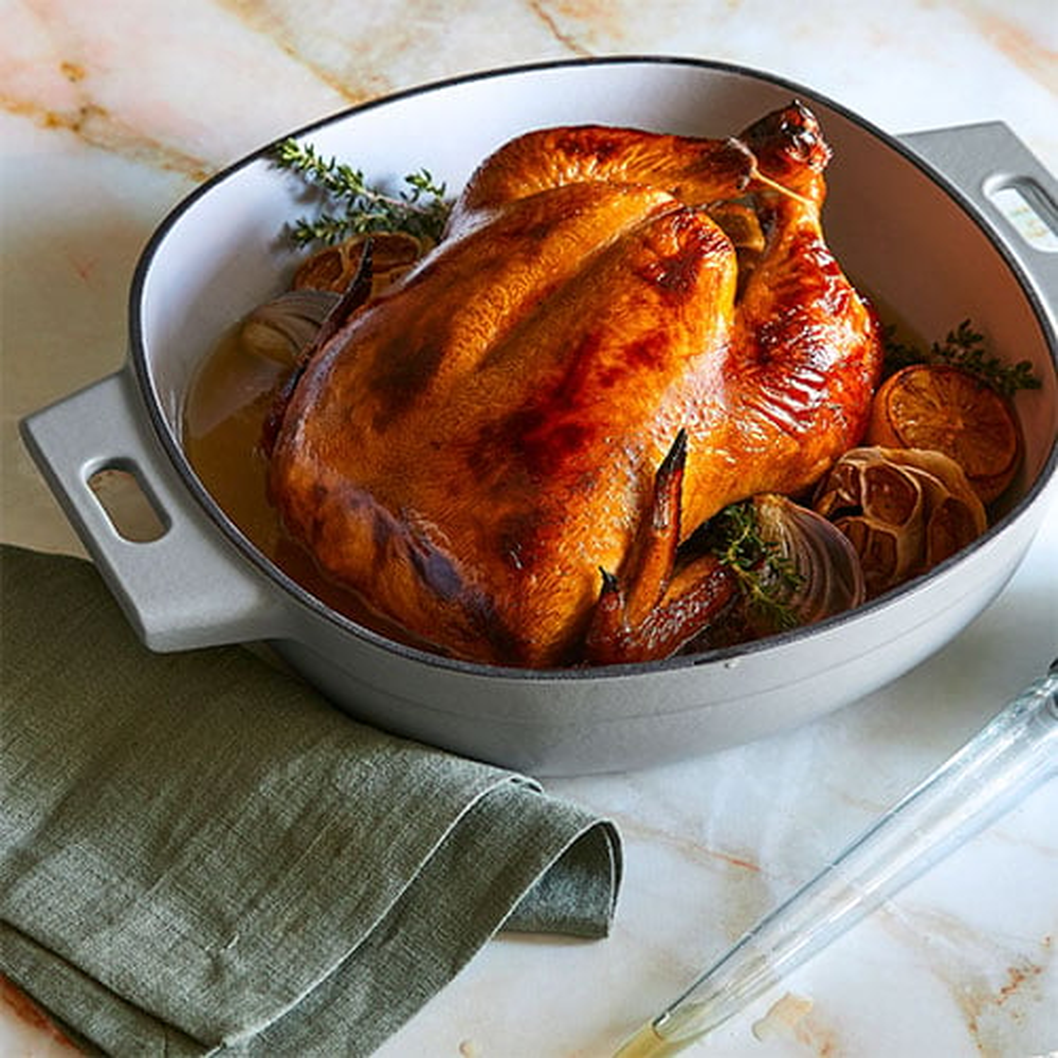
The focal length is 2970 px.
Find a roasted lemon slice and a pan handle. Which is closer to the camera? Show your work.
Roasted lemon slice: at (951, 422), depth ≈ 109.6 cm
Pan handle: at (185, 544), depth ≈ 99.3 cm
Compare the depths: 99.3 < 109.6
Closer to the camera: pan handle
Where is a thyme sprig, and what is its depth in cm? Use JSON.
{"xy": [360, 199], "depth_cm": 118.6}
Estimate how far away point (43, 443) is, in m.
1.023
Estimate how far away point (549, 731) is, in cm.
98.7
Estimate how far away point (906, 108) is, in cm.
134.8
